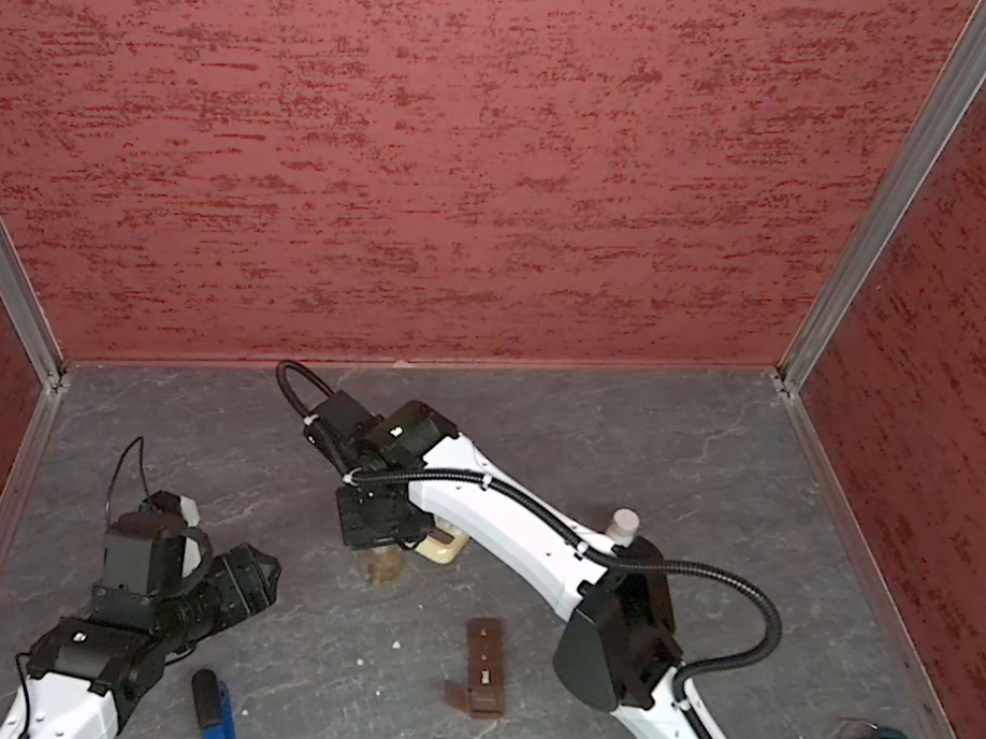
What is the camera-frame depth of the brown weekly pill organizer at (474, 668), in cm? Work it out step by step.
Real size ≈ 11.4 cm
Opposite edges: (474, 619), (474, 718)
Size in the image = 718 - 619 = 99 px
Focal length ≈ 780 px
Depth = focal length · real size / size in the image = 780 · 11.4 / 99 = 89.8 cm
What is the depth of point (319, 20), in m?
0.853
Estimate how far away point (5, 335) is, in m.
1.155
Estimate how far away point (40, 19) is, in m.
0.862
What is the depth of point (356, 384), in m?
1.227
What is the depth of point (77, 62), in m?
0.899
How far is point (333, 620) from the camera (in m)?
0.968
